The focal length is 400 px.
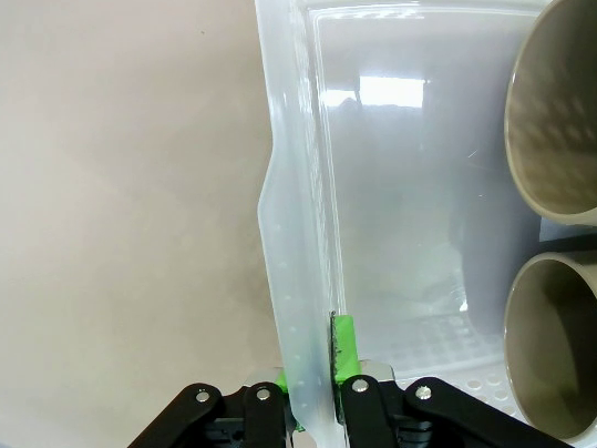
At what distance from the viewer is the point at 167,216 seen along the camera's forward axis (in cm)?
19.5

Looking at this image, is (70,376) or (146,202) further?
(70,376)

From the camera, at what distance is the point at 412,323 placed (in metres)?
0.202

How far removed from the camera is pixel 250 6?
0.522 ft

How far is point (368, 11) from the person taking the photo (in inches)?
6.03

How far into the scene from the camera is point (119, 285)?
21.2 cm

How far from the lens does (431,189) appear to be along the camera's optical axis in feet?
0.587

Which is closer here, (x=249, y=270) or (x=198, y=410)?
(x=198, y=410)

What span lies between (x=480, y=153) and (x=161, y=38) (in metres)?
0.159

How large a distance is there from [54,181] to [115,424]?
186 mm

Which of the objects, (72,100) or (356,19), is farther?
(72,100)

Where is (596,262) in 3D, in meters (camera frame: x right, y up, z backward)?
(0.120, -0.016, -0.130)

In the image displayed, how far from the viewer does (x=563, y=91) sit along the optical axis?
141 millimetres

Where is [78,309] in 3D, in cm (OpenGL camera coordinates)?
(-13.8, -5.4, -22.1)

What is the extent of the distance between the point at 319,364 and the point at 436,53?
13.6cm

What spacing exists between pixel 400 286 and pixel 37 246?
0.695ft

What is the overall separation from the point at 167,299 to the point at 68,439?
0.206 meters

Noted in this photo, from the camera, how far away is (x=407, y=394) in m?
0.094

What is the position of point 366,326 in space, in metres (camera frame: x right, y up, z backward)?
(0.035, -0.054, -0.203)

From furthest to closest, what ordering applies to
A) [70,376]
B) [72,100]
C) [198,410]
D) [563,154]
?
[70,376], [72,100], [563,154], [198,410]

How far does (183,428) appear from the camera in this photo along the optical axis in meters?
0.085

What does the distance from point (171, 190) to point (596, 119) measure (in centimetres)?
20.7

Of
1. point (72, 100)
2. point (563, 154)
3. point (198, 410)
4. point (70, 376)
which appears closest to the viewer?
point (198, 410)
